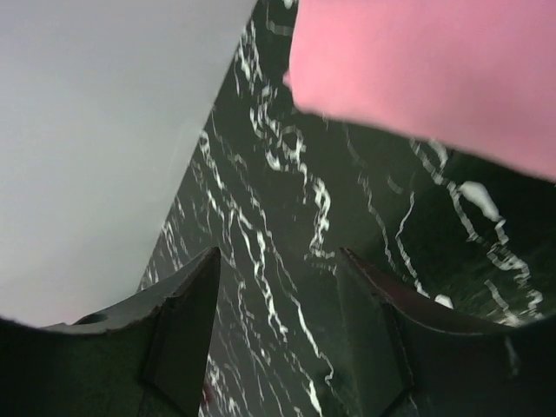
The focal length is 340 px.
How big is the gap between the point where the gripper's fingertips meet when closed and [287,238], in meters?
0.184

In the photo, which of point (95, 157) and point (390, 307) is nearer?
point (390, 307)

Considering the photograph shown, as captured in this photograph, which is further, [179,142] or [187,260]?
[187,260]

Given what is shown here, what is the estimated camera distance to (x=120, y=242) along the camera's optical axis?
594 millimetres

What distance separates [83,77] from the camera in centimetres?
32.5

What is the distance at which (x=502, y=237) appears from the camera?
0.185 m

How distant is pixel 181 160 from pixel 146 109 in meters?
0.109

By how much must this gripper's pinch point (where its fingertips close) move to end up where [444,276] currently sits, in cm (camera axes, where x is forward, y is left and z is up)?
(6.4, -10.4, -2.1)

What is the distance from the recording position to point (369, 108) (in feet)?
0.720

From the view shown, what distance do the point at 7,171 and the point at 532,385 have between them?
18.65 inches

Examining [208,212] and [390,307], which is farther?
[208,212]

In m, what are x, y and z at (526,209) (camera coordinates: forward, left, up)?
(0.175, -0.128, 0.001)

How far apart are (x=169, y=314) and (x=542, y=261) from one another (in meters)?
0.184

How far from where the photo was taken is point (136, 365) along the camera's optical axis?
0.213ft

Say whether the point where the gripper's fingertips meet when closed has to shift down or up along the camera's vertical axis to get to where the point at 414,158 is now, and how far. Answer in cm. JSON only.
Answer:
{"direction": "up", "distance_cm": 5.5}

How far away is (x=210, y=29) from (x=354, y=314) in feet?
1.084

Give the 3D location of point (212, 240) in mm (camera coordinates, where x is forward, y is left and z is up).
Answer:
(460, 93, -38)

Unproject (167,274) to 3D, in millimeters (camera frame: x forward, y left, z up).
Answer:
(615, 207, -112)

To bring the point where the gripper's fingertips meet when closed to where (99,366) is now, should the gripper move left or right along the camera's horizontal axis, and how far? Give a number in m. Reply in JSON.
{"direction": "left", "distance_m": 0.026}

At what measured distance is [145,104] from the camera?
38.2 cm

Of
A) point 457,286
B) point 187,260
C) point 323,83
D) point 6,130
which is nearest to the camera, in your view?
point 457,286

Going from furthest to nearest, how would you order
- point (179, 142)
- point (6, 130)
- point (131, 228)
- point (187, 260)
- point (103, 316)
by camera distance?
point (131, 228), point (187, 260), point (179, 142), point (6, 130), point (103, 316)

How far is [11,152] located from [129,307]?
376mm

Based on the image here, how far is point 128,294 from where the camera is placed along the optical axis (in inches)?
31.29

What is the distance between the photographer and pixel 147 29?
31.4cm

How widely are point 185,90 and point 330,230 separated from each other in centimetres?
24.1

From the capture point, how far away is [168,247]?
1.947 feet
